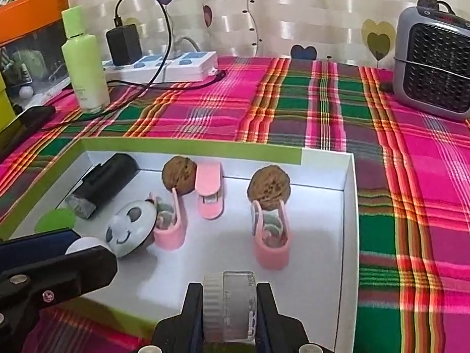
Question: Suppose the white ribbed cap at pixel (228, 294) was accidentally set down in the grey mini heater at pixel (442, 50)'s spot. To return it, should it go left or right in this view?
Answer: left

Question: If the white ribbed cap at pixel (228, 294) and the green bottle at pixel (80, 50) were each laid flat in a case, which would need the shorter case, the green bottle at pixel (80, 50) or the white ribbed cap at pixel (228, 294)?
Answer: the white ribbed cap

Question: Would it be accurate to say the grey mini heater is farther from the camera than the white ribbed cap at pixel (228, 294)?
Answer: yes

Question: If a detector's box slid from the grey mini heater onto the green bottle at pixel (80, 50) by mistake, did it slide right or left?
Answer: left

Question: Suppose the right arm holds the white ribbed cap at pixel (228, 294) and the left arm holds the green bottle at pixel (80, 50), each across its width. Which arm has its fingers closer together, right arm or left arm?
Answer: right arm

